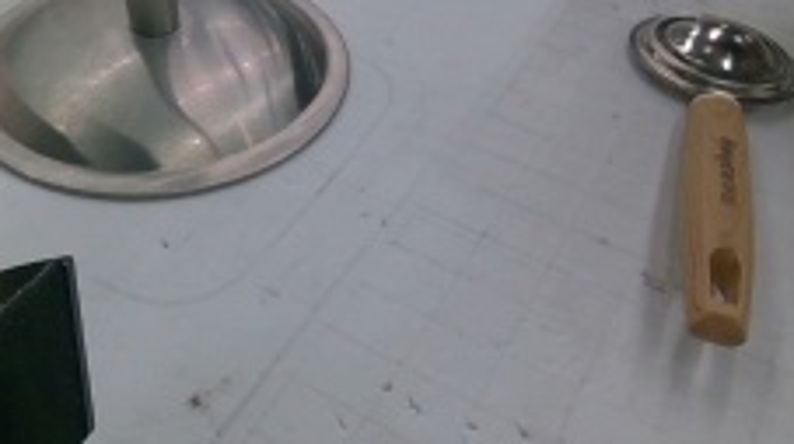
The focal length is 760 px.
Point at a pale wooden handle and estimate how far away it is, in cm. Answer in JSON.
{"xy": [715, 148], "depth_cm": 25.9}
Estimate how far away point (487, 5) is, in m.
0.348
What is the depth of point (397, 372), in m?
0.216
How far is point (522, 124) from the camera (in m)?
0.293
